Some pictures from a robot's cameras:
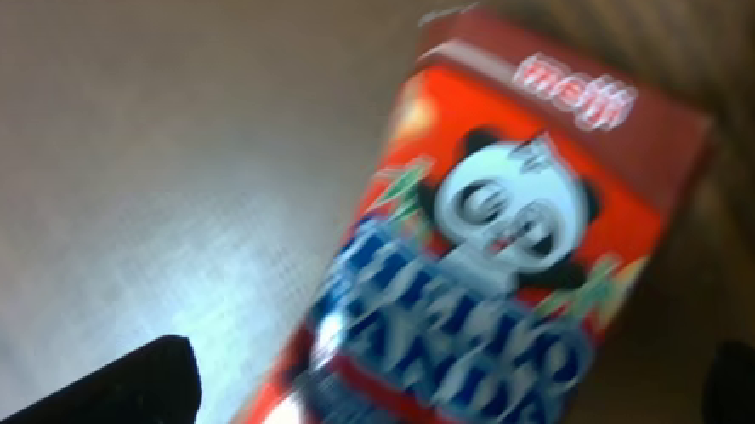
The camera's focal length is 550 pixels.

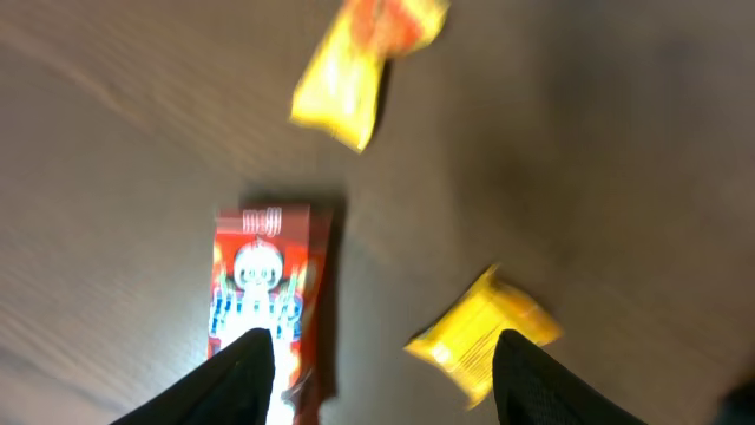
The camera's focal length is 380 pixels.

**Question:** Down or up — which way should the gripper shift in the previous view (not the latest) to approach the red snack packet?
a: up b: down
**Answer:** a

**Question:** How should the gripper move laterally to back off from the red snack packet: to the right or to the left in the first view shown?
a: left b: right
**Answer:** a

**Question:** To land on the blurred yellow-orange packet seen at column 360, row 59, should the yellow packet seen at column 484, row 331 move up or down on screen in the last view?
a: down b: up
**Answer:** b

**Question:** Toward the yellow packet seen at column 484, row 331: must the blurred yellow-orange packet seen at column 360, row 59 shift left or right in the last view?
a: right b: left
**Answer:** a

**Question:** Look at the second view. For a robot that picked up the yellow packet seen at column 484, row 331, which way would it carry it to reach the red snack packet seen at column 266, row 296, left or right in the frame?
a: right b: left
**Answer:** b

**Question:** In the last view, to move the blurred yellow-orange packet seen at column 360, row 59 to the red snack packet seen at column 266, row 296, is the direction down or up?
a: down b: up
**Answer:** a

